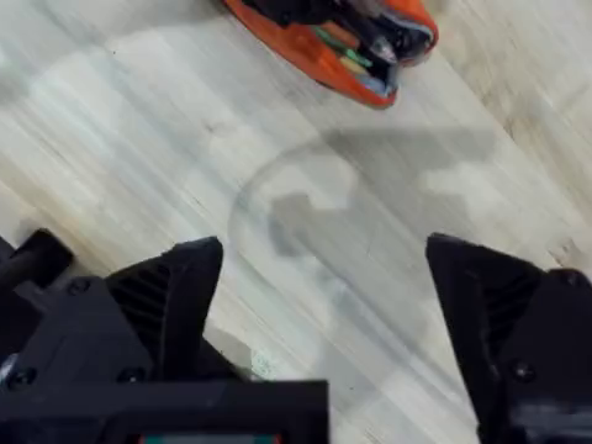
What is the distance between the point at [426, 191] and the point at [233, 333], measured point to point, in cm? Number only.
25.7

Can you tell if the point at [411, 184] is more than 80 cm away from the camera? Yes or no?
No

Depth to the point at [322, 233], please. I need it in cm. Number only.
46.9

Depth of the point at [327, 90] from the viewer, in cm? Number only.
43.5

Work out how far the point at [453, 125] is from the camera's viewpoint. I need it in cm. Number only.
43.5

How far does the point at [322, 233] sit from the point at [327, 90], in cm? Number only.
14.4

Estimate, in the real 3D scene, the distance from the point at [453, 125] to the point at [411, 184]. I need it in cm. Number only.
7.1

